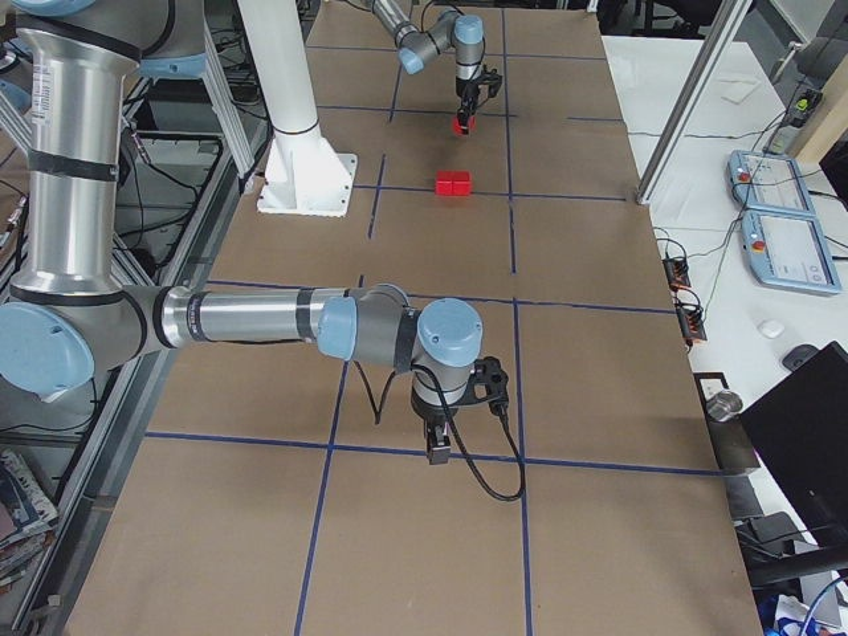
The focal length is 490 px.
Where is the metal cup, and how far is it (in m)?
(722, 407), 1.085 m
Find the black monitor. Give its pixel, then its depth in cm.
(799, 428), 85.7 cm
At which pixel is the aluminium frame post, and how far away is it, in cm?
(728, 20), 101.9 cm
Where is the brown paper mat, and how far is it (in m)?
(310, 498), 0.965 m
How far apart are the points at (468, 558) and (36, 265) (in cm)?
81.2
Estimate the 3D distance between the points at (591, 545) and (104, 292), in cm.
90.1
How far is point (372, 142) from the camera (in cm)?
161.7
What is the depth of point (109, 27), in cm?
52.7
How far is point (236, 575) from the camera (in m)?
0.89
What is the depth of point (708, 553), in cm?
91.0
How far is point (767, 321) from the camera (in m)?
1.31
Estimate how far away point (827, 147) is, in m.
1.69
